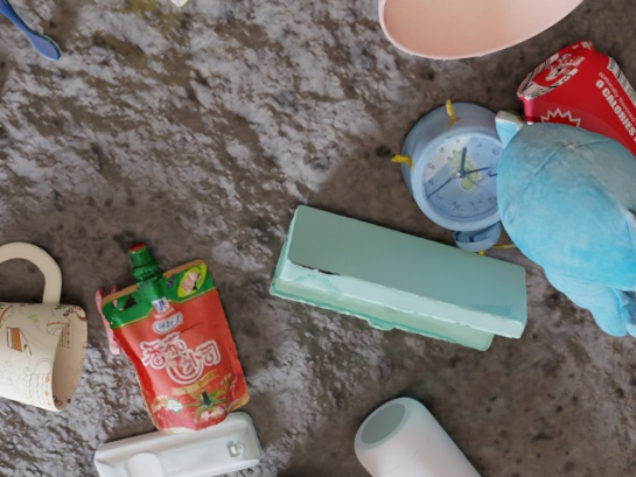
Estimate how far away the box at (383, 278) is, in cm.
82.6
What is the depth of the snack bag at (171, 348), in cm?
83.3
